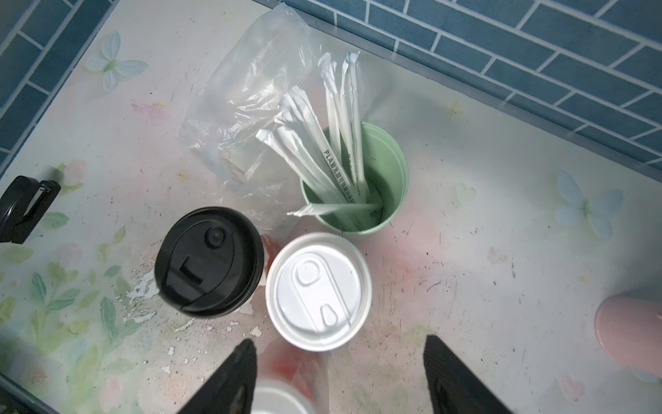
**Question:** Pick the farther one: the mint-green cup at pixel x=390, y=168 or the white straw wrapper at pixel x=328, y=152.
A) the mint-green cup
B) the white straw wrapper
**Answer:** A

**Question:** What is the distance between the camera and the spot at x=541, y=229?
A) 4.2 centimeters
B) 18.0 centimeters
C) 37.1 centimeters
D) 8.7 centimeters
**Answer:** C

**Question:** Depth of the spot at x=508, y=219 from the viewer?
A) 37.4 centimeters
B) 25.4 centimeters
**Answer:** A

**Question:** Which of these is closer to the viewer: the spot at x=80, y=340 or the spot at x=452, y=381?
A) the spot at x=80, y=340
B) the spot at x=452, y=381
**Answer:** B

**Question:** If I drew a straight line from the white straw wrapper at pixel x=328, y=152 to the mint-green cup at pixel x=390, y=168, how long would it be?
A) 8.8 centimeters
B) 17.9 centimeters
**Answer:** A

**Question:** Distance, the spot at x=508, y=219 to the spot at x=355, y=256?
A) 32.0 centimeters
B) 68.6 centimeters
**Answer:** A

